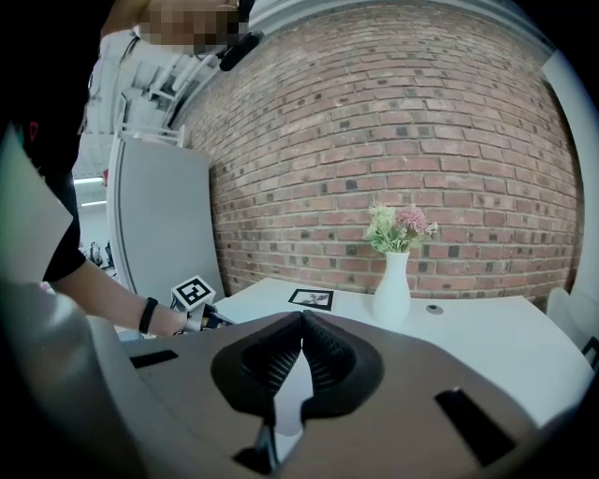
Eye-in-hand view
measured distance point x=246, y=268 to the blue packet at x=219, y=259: not in the image
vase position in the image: x=392, y=285
